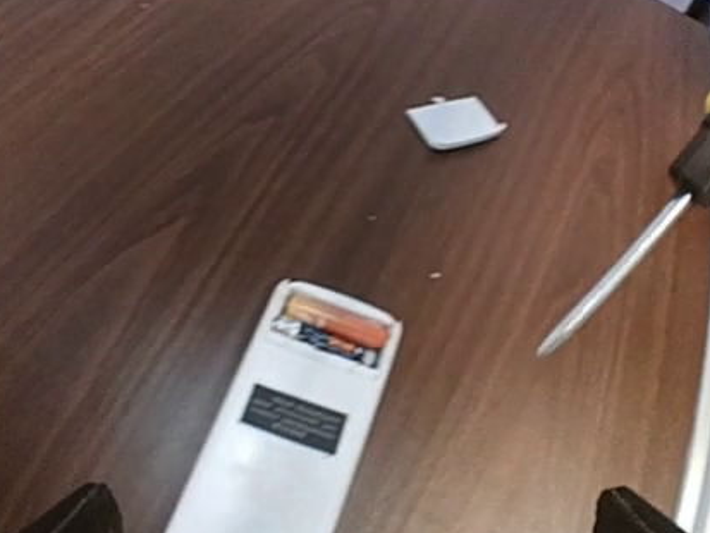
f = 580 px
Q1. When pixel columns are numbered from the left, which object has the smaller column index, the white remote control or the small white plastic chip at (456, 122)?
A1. the white remote control

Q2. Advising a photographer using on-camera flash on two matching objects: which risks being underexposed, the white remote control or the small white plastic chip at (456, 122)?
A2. the small white plastic chip

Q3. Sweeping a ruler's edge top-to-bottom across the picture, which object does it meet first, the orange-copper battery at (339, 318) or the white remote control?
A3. the orange-copper battery

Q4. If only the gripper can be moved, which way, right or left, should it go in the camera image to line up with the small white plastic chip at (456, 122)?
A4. right

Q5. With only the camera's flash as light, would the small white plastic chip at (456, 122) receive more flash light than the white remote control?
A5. no

